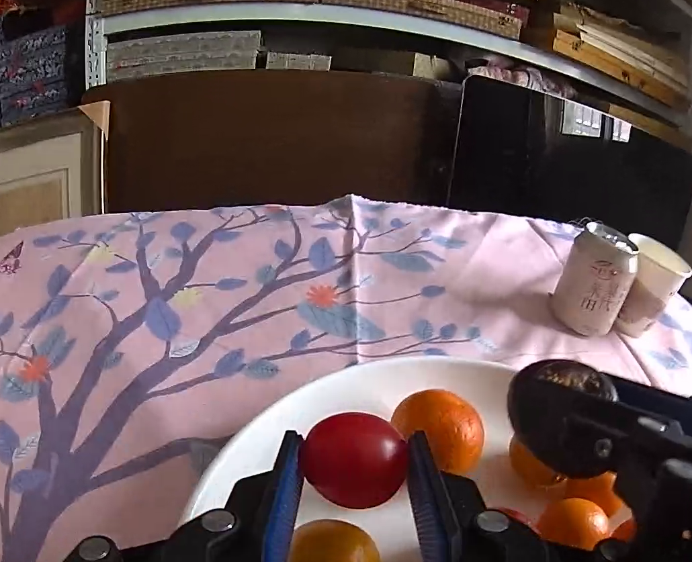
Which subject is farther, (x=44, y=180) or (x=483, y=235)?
(x=44, y=180)

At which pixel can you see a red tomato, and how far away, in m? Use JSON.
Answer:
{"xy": [354, 459], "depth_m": 0.103}

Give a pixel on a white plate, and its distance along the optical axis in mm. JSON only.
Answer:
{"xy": [292, 411], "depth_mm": 186}

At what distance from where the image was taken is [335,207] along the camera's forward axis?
493 mm

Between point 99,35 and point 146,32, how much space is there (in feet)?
0.402

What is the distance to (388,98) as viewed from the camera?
0.964 m

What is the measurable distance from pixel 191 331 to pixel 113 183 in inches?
33.15

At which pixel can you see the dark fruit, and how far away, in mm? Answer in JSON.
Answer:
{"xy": [529, 399], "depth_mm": 117}

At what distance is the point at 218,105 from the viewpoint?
35.66 inches

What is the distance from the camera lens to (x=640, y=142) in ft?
3.267

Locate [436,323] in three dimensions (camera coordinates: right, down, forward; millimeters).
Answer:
(70, 33, 315)

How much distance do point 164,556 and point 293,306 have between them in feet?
0.860

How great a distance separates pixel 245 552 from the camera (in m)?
0.065

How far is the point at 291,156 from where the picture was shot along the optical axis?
3.233 feet

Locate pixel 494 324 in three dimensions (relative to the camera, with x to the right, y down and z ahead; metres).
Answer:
(0.122, 0.034, 0.324)

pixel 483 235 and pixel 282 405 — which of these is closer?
pixel 282 405

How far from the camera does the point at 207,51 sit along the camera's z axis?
884 millimetres

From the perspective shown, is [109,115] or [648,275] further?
[109,115]

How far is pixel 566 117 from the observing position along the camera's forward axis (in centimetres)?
94.6
